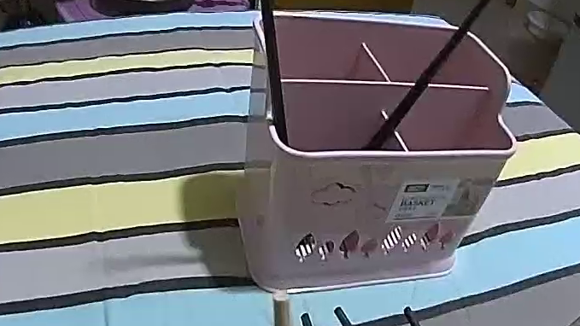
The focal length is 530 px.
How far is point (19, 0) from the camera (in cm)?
135.2
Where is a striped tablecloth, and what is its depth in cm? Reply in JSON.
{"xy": [20, 246], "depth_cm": 31.3}
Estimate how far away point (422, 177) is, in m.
0.279
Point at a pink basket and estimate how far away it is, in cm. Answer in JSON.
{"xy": [379, 212], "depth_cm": 29.5}
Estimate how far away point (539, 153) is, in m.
0.468
